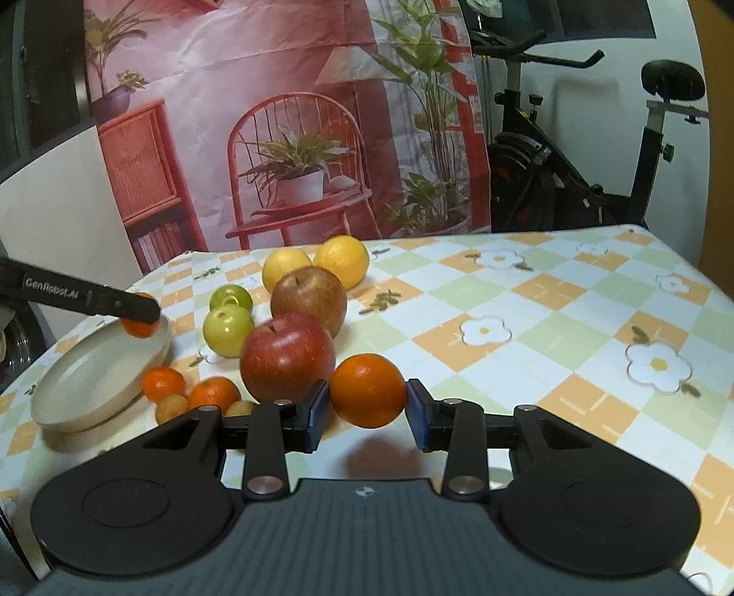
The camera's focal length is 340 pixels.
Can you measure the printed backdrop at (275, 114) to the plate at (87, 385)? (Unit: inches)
I'd say 32.9 inches.

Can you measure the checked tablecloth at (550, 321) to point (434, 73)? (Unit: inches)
I'd say 42.8 inches.

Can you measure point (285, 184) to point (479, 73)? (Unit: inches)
I'd say 36.0 inches.

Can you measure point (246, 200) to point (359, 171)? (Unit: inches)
I'd say 14.1 inches.

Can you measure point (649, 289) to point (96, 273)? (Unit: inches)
I'd say 59.0 inches.

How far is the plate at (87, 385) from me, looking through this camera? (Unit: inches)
I'd say 11.0 inches.

